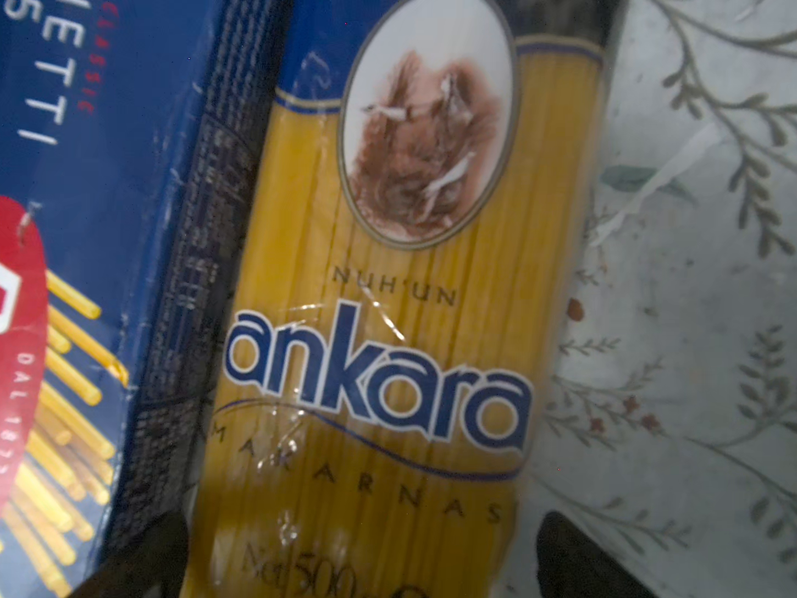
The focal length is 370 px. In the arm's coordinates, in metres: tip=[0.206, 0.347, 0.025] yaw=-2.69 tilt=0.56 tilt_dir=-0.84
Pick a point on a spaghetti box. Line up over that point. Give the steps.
Spaghetti box: pixel (85, 234)
Where the gripper would land: (357, 532)
Offset right in the picture ≈ -0.056 m
Offset up in the picture ≈ 0.068 m
Picture right, in the arm's axes = (cos(yaw), sin(yaw)) = (cos(-2.69), sin(-2.69)) = (-0.900, -0.436)
Picture up, in the arm's axes = (-sin(yaw), cos(yaw)) = (0.436, -0.900)
Move = offset right × picture right + offset up × picture up = -0.056 × (-0.900, -0.436) + 0.068 × (0.436, -0.900) = (0.080, -0.037) m
Goal = tip + move = (0.206, 0.347) + (0.080, -0.037) = (0.286, 0.310) m
Distance to move = √(0.080² + (-0.037)²) = 0.088 m
Lined up already (within 0.02 m)? 0.088 ≥ 0.02, so no
